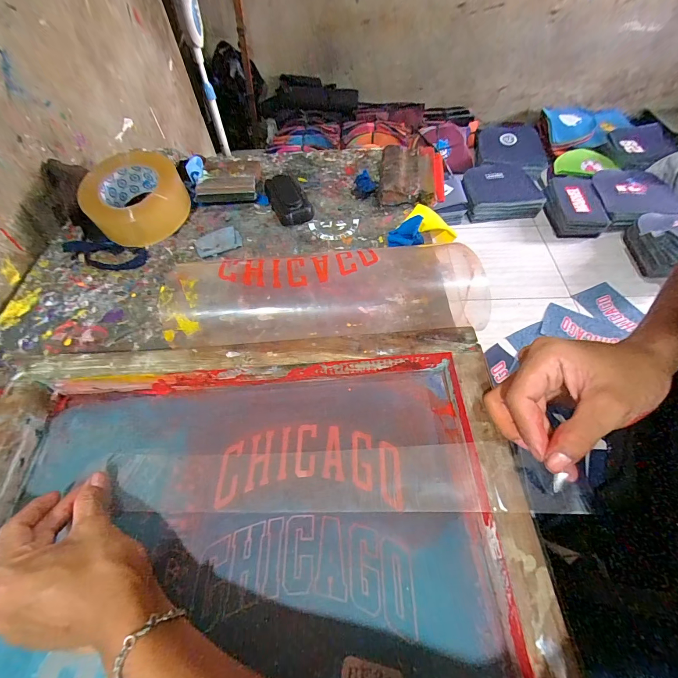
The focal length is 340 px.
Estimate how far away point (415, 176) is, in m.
0.519
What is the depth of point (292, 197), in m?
0.497
